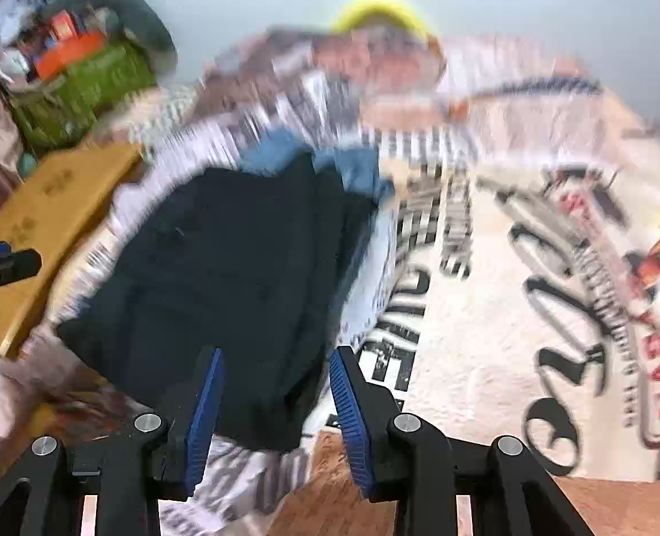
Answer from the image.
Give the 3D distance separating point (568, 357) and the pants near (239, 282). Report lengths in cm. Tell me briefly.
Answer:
The distance is about 24.1 centimeters.
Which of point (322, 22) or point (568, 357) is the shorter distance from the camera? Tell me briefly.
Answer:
Point (568, 357).
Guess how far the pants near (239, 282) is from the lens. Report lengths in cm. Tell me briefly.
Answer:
That's 24.2 centimeters.
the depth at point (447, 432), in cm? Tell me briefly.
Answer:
Roughly 18.9 centimeters from the viewpoint.
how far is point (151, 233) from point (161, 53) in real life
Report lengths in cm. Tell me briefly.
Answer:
I get 141.5 centimeters.
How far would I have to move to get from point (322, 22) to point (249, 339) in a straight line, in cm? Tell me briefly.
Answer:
The distance is about 127.6 centimeters.
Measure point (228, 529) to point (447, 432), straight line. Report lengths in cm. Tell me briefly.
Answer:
I get 14.2 centimeters.
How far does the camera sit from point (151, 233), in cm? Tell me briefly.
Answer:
The depth is 29.5 centimeters.
